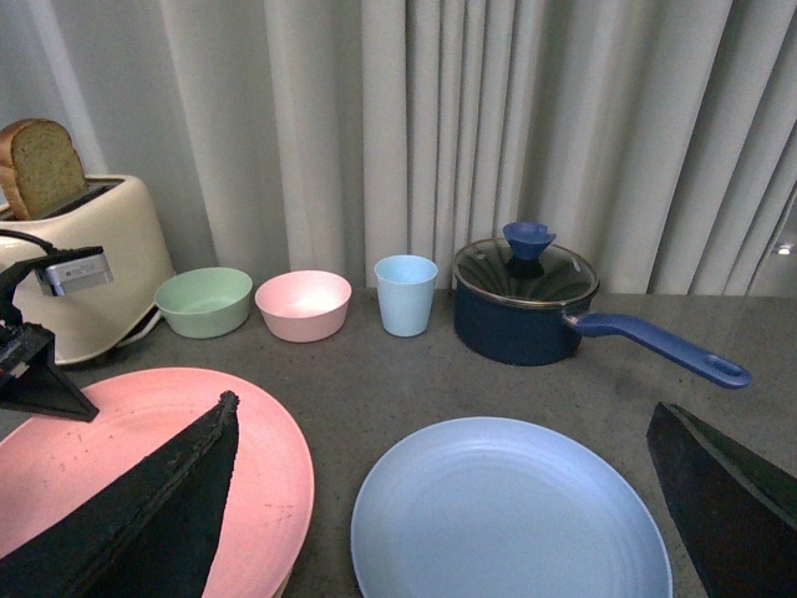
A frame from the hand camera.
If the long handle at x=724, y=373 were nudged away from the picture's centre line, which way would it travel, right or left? right
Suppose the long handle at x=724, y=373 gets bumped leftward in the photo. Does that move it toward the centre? yes
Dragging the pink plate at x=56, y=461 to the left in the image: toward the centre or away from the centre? away from the centre
